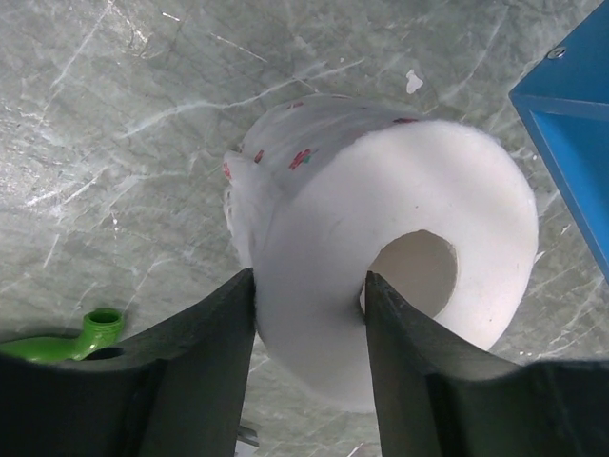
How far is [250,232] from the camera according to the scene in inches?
5.52

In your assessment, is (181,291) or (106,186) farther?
(181,291)

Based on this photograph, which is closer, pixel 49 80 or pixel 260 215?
pixel 260 215

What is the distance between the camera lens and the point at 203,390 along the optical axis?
79mm

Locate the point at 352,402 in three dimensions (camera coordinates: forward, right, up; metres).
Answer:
(0.148, 0.018, -0.063)

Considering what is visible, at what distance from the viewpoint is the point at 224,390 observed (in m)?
0.10

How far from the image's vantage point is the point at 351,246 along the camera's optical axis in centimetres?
12.6

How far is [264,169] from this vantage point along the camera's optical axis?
0.15 meters

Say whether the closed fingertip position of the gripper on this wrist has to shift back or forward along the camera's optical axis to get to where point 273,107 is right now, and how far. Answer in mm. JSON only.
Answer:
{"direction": "forward", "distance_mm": 71}

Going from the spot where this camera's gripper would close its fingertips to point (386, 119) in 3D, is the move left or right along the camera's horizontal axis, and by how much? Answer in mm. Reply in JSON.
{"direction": "right", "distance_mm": 24}

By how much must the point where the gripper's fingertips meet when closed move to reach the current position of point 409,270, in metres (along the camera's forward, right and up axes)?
(0.000, 0.036, 0.003)

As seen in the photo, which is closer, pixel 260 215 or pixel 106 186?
pixel 260 215

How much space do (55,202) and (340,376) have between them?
6.51 inches

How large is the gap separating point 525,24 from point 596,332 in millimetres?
294

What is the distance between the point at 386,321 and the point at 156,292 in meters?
0.18

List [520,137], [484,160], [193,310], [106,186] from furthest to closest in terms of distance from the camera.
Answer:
[520,137], [106,186], [484,160], [193,310]

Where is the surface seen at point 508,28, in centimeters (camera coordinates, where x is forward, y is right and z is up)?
(23.8, 12.2, 12.0)

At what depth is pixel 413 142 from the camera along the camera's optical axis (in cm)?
12.1

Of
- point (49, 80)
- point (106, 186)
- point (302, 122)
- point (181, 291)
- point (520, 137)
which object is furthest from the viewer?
point (520, 137)

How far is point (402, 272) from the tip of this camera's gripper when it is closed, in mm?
34

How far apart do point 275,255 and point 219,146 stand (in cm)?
11.6

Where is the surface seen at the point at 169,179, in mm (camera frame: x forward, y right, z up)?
(220, -70, 26)

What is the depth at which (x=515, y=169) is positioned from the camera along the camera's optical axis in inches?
5.32

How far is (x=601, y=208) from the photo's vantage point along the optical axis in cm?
29.8

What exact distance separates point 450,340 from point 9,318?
0.771 ft

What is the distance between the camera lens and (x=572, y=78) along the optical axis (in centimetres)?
22.0

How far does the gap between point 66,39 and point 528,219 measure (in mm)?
208
